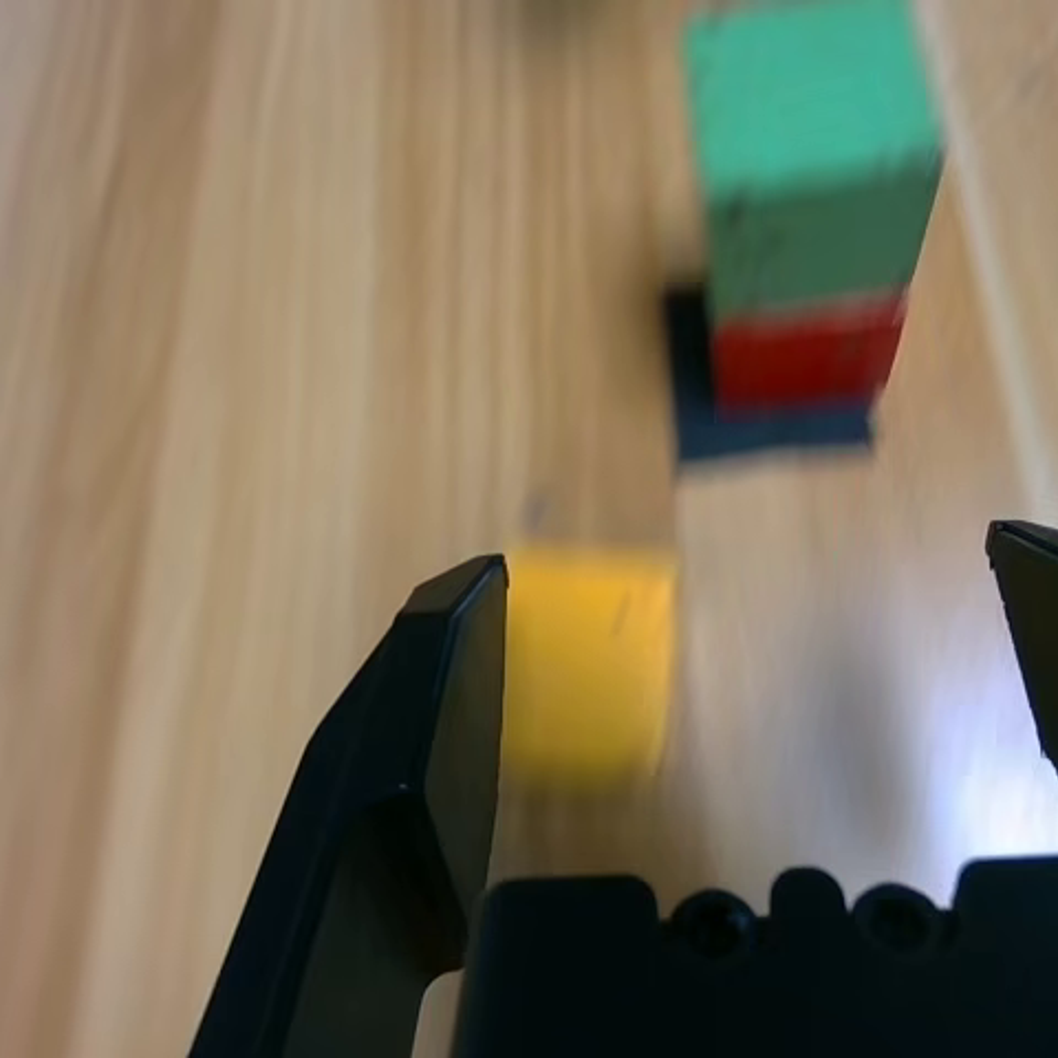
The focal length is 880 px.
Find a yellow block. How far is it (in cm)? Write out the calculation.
Pixel: (587, 611)
Endpoints: (585, 786), (592, 552)
Size in pixels = √((592 - 585)² + (786 - 552)²) = 234 px
Actual size ≈ 4.5 cm
Distance = focal length × actual size / size in pixels = 880 × 4.5 / 234 = 16.9 cm
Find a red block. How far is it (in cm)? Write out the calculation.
Pixel: (816, 353)
Endpoints: (714, 374), (899, 344)
Size in pixels = √((899 - 714)² + (374 - 344)²) = 187 px
Actual size ≈ 4.3 cm
Distance = focal length × actual size / size in pixels = 880 × 4.3 / 187 = 20.2 cm
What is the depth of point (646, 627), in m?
0.169
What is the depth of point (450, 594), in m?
0.105
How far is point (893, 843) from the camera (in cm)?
18.7
